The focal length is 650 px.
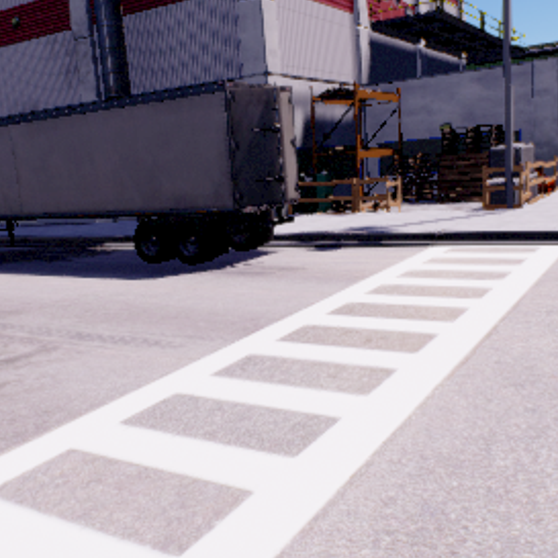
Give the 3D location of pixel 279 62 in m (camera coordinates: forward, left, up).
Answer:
(22.74, 0.03, 7.57)

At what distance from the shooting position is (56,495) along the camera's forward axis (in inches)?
186

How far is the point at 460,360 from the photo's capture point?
7045mm

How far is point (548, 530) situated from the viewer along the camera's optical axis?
389 centimetres

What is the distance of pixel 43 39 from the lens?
2737 cm

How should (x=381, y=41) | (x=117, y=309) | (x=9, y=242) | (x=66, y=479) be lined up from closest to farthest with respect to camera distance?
(x=66, y=479) < (x=117, y=309) < (x=9, y=242) < (x=381, y=41)

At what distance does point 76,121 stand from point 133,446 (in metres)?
13.0

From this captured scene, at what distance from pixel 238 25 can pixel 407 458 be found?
2045 centimetres

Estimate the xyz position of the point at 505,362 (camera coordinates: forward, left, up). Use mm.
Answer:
(6874, -2353, -867)

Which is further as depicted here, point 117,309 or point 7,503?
point 117,309

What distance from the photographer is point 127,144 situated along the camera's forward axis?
15749mm

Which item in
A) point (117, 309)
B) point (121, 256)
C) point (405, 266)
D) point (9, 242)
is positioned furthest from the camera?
point (9, 242)

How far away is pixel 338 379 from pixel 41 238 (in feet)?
60.9

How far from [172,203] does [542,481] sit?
12.1 m

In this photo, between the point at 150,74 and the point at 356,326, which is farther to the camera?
the point at 150,74

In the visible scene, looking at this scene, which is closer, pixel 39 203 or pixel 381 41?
pixel 39 203

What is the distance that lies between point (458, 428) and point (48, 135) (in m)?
15.0

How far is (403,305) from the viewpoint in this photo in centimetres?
972

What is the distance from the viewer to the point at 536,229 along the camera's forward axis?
14527 mm

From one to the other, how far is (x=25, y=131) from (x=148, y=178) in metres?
4.63

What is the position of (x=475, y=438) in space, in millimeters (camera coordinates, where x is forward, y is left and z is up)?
(5167, -1529, -1244)

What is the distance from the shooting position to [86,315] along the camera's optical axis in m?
10.7

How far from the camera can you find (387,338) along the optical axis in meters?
8.10
